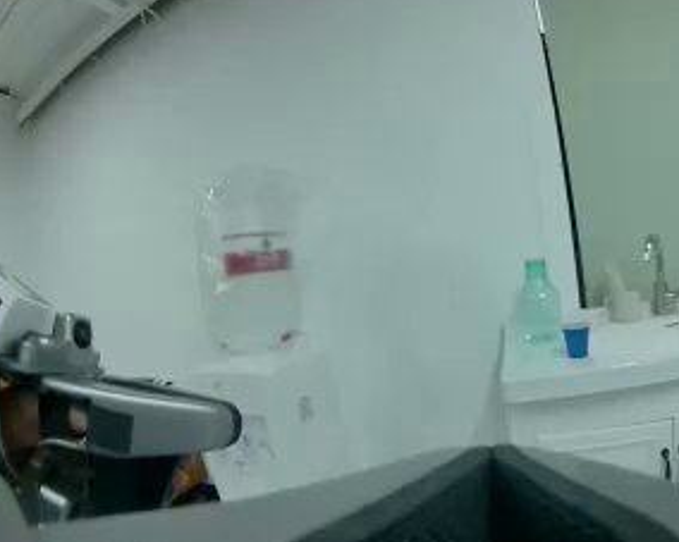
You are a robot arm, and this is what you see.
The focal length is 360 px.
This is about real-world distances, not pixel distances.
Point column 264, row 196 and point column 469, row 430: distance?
Around 100.5 cm.
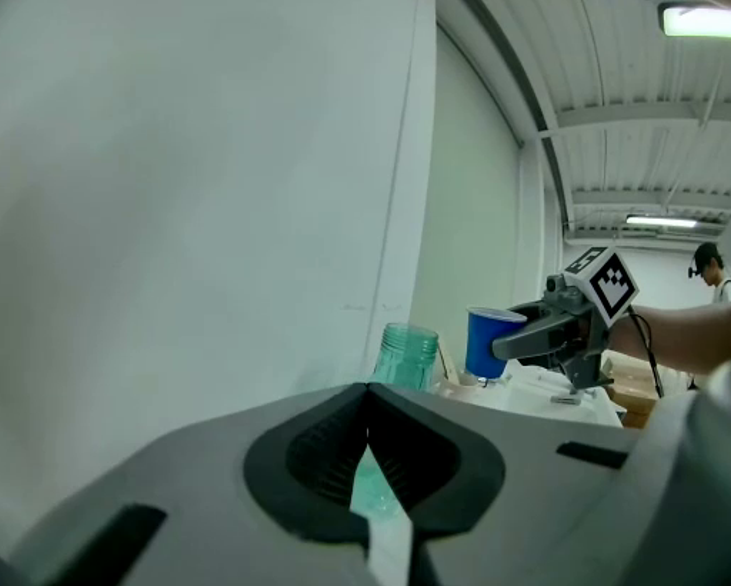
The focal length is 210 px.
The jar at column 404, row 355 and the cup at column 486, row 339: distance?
Around 9.2 cm.
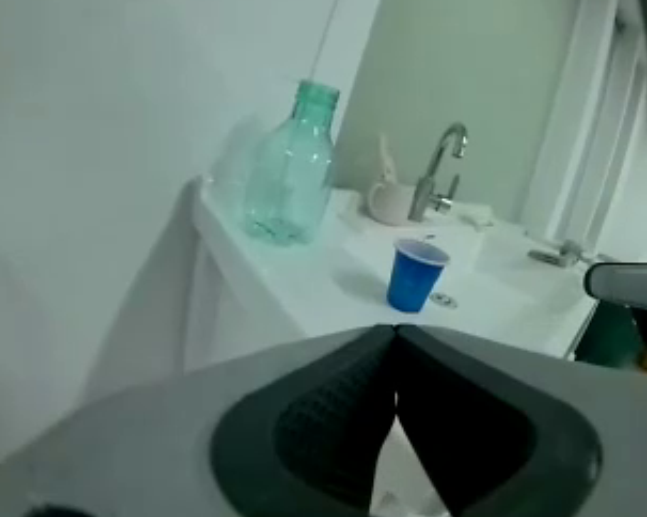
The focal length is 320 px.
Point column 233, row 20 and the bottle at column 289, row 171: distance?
Around 26.3 cm.
